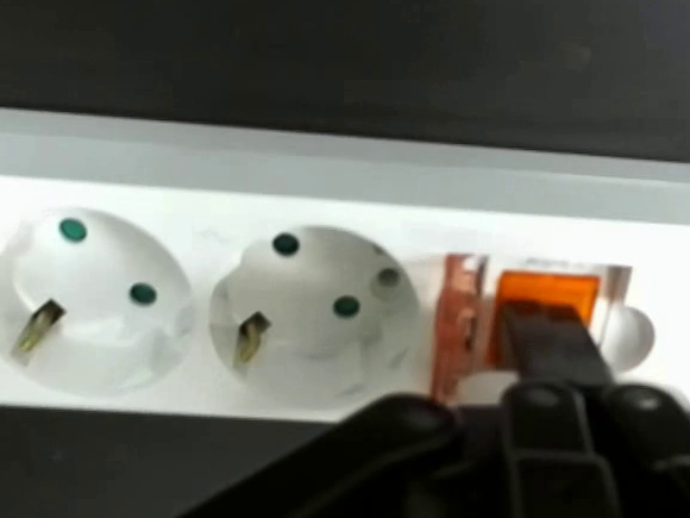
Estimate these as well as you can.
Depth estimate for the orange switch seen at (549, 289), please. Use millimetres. 165 millimetres
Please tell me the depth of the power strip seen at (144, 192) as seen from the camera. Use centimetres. 15.7 centimetres
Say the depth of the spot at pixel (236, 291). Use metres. 0.172 metres
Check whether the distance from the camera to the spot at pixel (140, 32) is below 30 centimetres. yes
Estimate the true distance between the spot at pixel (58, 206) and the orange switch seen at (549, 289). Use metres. 0.091 metres
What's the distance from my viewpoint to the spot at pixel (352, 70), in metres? 0.183 metres
